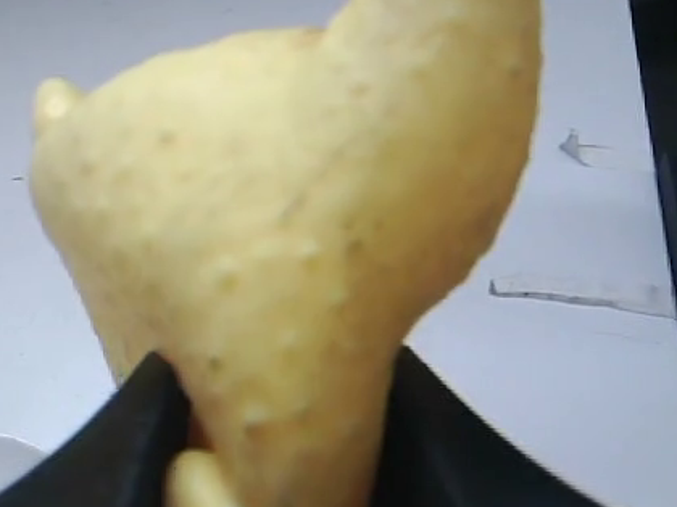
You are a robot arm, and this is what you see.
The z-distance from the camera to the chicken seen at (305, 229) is 94mm.
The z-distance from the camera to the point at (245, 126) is 100mm.
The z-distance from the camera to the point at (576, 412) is 117mm.
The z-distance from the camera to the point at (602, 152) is 507mm.
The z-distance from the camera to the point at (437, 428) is 100mm.
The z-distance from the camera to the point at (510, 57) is 91mm.
